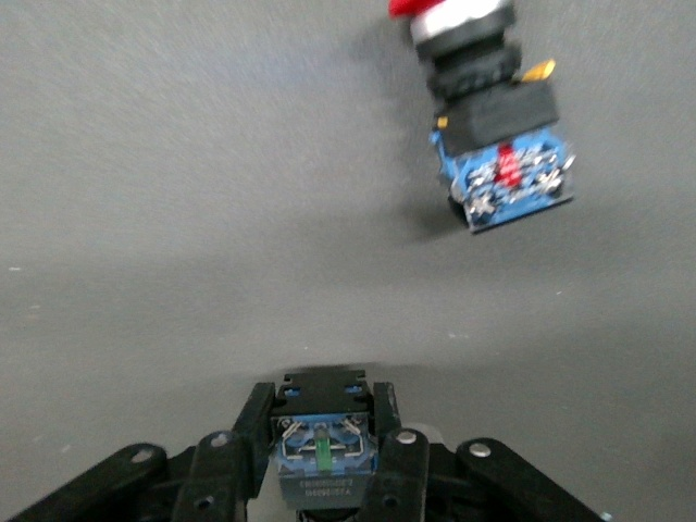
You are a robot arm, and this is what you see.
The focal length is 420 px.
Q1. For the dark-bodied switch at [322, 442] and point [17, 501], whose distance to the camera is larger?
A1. point [17, 501]

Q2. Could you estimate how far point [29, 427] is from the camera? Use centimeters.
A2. 18.8

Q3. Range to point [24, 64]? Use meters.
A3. 0.146

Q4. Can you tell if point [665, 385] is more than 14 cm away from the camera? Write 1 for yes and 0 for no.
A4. 1

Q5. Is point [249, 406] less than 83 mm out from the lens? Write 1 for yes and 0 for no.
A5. 0

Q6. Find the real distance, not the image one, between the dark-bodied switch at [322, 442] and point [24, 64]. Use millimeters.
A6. 164

